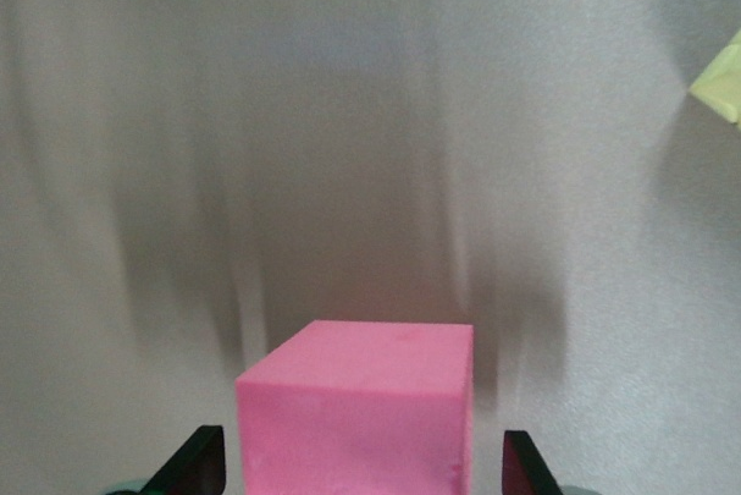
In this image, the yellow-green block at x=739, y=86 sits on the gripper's right.
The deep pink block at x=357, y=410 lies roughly 62 mm from the fingertips.
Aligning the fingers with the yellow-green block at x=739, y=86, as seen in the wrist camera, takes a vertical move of 114 mm up.
